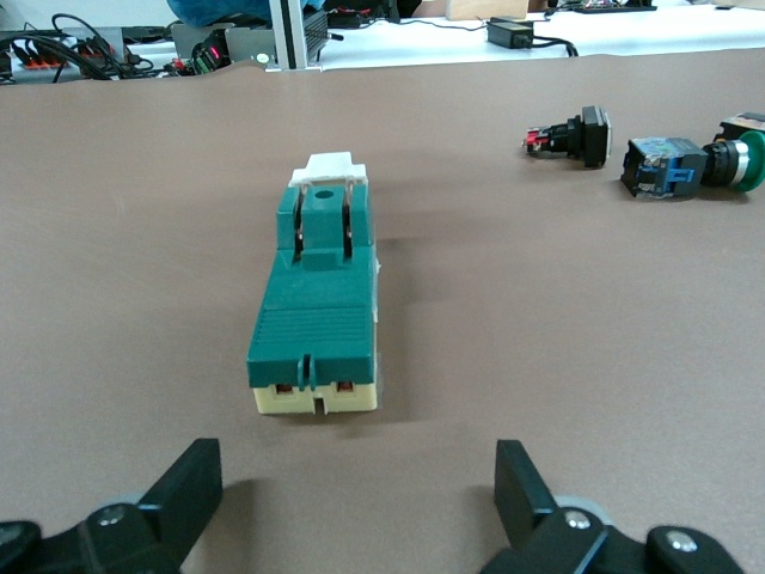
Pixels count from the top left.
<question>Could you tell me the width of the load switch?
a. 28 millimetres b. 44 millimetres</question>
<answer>b.</answer>
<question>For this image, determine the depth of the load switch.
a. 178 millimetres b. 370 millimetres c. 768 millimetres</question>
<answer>a.</answer>
